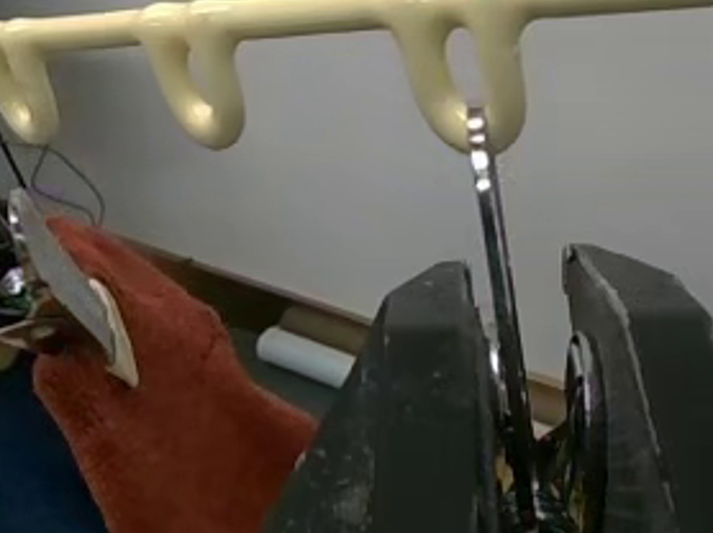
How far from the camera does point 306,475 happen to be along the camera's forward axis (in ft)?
0.241

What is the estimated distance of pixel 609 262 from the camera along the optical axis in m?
0.095

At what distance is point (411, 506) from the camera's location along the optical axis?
0.219ft

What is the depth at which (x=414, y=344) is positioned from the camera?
0.266ft

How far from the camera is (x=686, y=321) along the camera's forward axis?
8.1 cm

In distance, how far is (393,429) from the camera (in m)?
0.073

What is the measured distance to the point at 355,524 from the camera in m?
0.067

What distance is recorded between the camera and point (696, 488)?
65 millimetres

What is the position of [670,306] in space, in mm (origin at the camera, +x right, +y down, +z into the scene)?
(27, 3, 84)

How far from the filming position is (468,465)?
6.9 cm

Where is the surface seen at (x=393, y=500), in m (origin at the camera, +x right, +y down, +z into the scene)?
(0.003, 0.015, 0.067)
